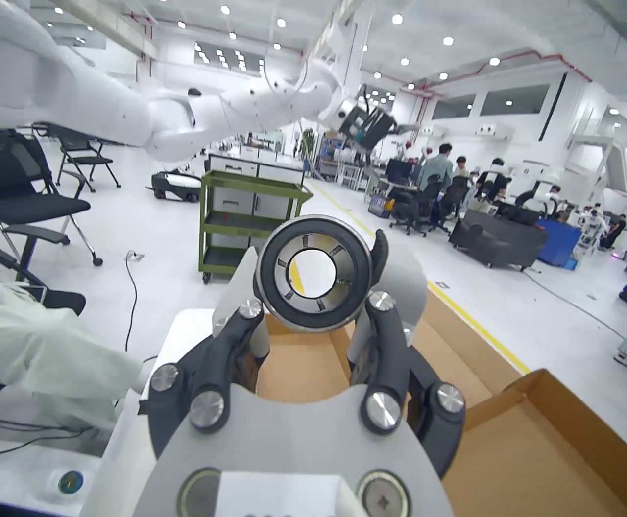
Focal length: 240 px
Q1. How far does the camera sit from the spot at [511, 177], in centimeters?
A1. 325.9 cm

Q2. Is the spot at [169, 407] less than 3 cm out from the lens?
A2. No

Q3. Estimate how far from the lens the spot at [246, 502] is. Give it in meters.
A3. 0.042 m

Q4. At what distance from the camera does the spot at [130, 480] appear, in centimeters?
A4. 29.9 cm

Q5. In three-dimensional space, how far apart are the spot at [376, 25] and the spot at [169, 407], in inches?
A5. 251.8 in

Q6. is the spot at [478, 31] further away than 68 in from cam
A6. Yes

